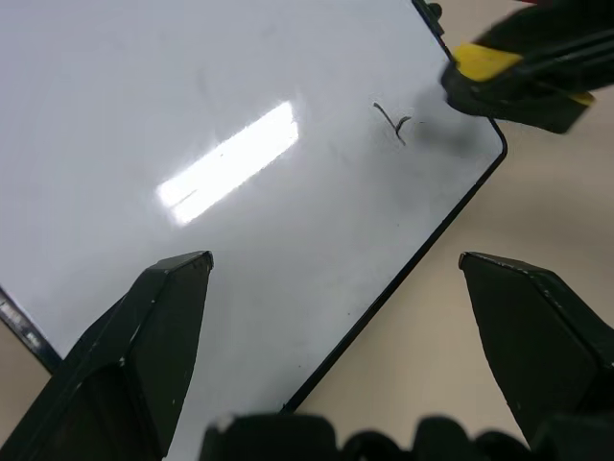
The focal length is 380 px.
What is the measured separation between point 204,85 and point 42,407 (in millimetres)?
136

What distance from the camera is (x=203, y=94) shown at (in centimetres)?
15.7

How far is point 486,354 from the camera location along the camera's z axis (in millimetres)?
91

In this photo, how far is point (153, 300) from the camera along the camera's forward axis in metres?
0.067

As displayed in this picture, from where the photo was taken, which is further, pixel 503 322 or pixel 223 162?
pixel 223 162

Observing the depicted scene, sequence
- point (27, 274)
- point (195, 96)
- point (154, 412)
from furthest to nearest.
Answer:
point (195, 96)
point (27, 274)
point (154, 412)

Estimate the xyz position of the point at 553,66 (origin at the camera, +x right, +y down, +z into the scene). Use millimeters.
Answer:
(94, -63, 143)

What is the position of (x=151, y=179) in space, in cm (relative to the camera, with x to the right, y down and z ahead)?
(-5.7, -1.9, 13.7)

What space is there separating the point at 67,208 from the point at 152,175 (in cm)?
3.0

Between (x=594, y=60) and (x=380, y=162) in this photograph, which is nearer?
(x=594, y=60)

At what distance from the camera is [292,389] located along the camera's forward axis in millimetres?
142

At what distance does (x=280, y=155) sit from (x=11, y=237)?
0.337 feet

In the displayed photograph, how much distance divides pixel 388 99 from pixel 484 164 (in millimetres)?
83

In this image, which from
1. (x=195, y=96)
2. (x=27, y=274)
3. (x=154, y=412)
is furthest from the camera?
(x=195, y=96)

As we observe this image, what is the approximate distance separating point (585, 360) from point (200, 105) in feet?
0.488

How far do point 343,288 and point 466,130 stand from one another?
0.147 metres

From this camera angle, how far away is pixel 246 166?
160mm

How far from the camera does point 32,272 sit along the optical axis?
0.110 metres

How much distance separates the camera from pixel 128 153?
0.443ft

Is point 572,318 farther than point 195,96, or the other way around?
point 195,96

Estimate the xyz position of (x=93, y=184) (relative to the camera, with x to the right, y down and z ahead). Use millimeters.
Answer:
(-72, -16, 126)

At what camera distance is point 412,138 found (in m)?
0.216

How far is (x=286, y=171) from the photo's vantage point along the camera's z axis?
0.557 feet
